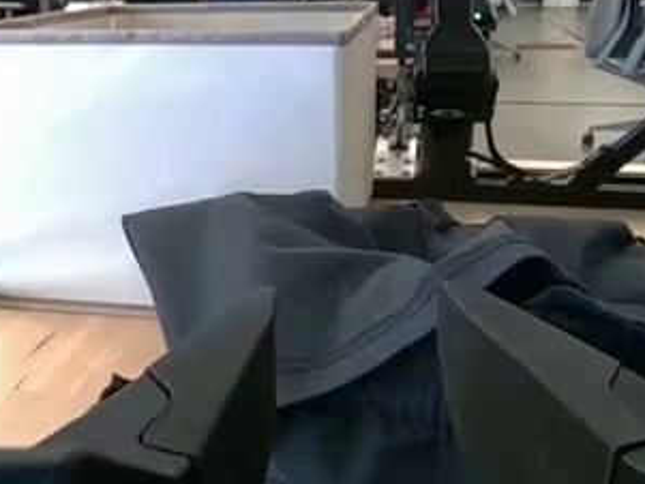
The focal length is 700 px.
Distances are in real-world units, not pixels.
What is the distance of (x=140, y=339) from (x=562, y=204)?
489mm

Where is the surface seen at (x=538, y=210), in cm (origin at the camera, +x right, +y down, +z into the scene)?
(23.1, -3.4, 75.1)

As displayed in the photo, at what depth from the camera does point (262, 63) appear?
443 mm

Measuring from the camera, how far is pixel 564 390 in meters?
0.071

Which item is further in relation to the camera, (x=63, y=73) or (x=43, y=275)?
(x=43, y=275)

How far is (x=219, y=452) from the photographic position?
64mm

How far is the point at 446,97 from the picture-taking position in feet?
2.350

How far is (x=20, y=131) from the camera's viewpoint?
1.613 feet

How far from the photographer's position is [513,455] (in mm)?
82

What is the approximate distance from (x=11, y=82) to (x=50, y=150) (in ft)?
0.179

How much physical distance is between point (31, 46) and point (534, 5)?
4594 mm

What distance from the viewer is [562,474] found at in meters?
0.070

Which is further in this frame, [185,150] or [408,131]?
[408,131]

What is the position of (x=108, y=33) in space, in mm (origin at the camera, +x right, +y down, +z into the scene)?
(-144, -140, 452)

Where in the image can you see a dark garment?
[337, 283]

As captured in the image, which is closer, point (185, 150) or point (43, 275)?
point (185, 150)

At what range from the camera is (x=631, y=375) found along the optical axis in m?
0.074

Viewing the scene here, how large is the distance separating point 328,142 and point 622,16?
126.85 inches
